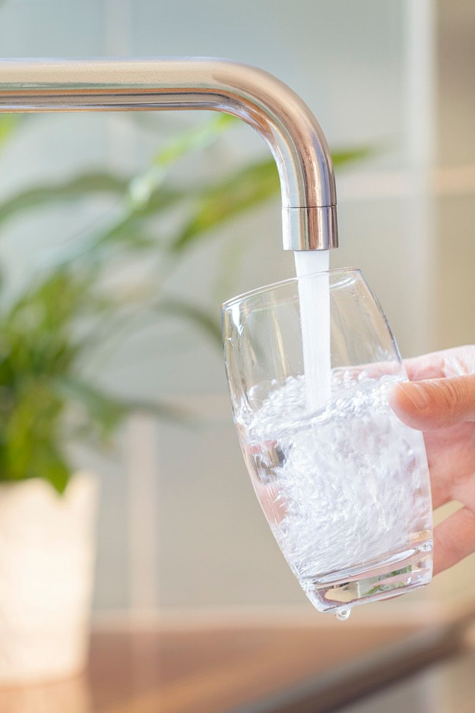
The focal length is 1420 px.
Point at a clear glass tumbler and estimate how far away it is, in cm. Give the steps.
Pixel: (331, 437)
Endpoints: (288, 280), (373, 599)
Size in the image = √((373 − 288)² + (599 − 280)²) = 330 px
Actual size ≈ 10.7 cm
Distance from the camera = focal length × actual size ÷ size in the image = 1420 × 10.7 ÷ 330 = 46.0 cm
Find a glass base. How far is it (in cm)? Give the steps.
Pixel: (371, 580)
Endpoints: (309, 598), (431, 562)
Size in the image = √((431 − 309)² + (598 − 562)²) = 127 px
Actual size ≈ 4.2 cm
Distance from the camera = focal length × actual size ÷ size in the image = 1420 × 4.2 ÷ 127 = 47.0 cm
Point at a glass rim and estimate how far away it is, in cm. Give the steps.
Pixel: (288, 281)
Endpoints: (222, 303), (357, 267)
Size in the image = √((357 − 222)² + (303 − 267)²) = 140 px
Actual size ≈ 4.6 cm
Distance from the camera = focal length × actual size ÷ size in the image = 1420 × 4.6 ÷ 140 = 46.7 cm
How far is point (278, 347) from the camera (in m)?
0.462
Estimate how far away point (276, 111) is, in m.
0.392
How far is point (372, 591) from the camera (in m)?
0.469
